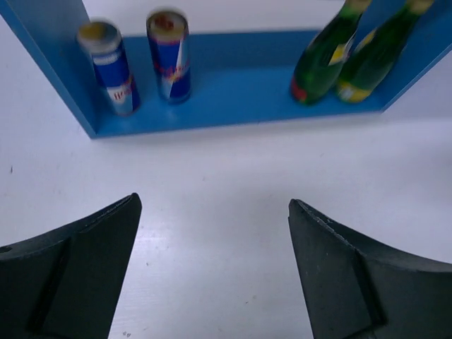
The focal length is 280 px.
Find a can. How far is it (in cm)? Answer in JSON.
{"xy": [101, 39], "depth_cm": 31.2}
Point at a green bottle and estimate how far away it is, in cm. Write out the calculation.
Pixel: (320, 63)
Edge pixels: (312, 40), (347, 56)
Span in the image = √((347 − 312)² + (56 − 40)²) = 38 px
True span ≈ 5.3 cm
Distance from the camera = focal length × true span ÷ span in the image = 280 × 5.3 ÷ 38 = 39.1 cm
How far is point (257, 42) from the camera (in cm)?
52.0
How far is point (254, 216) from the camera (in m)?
0.402
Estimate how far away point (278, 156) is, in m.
0.443
